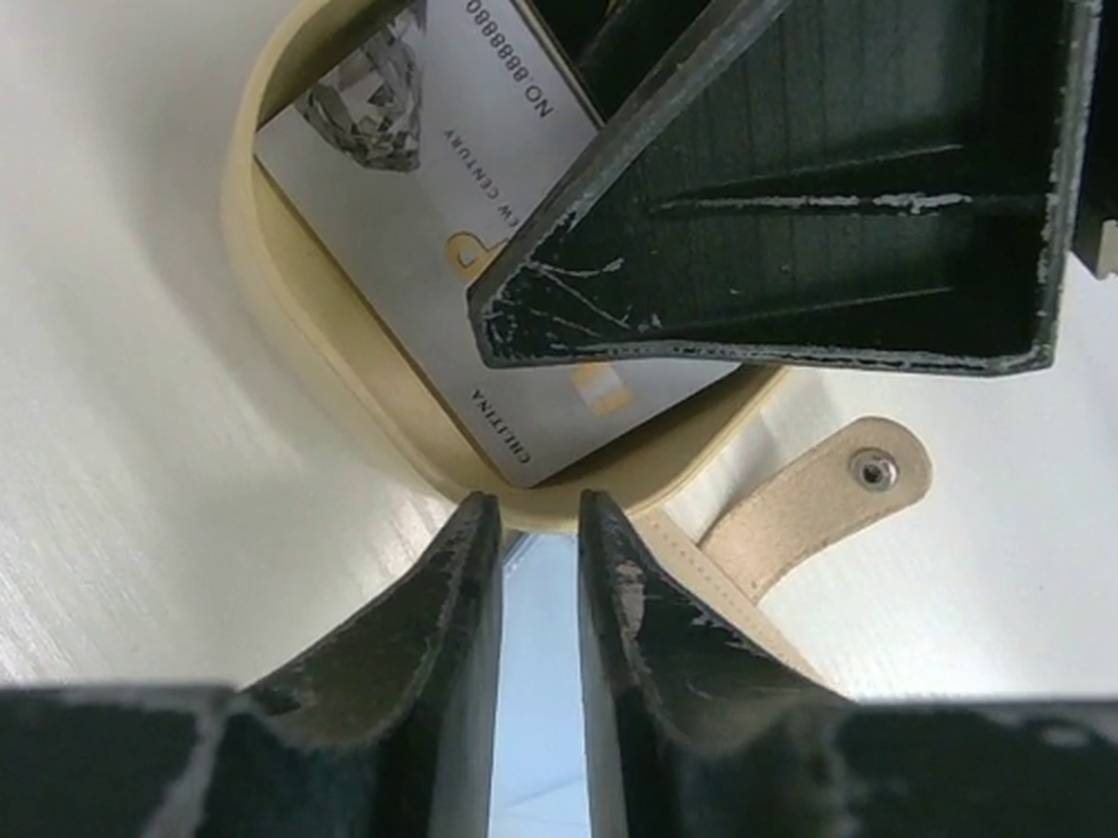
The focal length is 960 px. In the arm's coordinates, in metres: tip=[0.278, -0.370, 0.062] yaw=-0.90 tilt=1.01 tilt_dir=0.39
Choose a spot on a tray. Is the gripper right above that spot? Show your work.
Tray: at (261, 305)
Spot straight below the gripper: (438, 502)
Gap right in the picture ≈ -0.037 m
Gap up in the picture ≈ 0.037 m
Picture right, in the arm's axes = (cos(yaw), sin(yaw)) = (cos(-0.90), sin(-0.90)) = (0.622, -0.783)
Picture up, in the arm's axes = (-sin(yaw), cos(yaw)) = (0.783, 0.622)
Move = gap right · picture right + gap up · picture up = -0.037 · (0.622, -0.783) + 0.037 · (0.783, 0.622) = (0.006, 0.052) m
New position = tip + move = (0.278, -0.370) + (0.006, 0.052) = (0.284, -0.318) m
Distance to move = √(0.006² + 0.052²) = 0.052 m
Lined up (within 0.02 m)? 0.052 ≥ 0.02, so no
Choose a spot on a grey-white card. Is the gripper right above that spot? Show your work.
Grey-white card: at (450, 192)
Spot straight below the gripper: (438, 502)
Gap right in the picture ≈ -0.008 m
Gap up in the picture ≈ 0.056 m
Picture right, in the arm's axes = (cos(yaw), sin(yaw)) = (cos(-0.90), sin(-0.90)) = (0.622, -0.783)
Picture up, in the arm's axes = (-sin(yaw), cos(yaw)) = (0.783, 0.622)
Move = gap right · picture right + gap up · picture up = -0.008 · (0.622, -0.783) + 0.056 · (0.783, 0.622) = (0.039, 0.041) m
New position = tip + move = (0.278, -0.370) + (0.039, 0.041) = (0.317, -0.329) m
Distance to move = √(0.039² + 0.041²) = 0.057 m
Lined up (within 0.02 m)? 0.057 ≥ 0.02, so no
